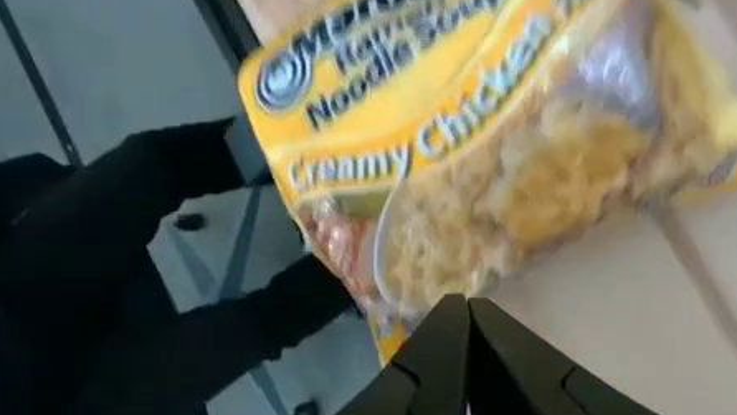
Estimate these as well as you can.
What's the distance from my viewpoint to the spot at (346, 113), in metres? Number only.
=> 0.16
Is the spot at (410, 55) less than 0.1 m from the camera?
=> no
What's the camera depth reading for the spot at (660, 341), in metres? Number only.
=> 0.16
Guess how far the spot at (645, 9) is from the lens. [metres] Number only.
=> 0.12
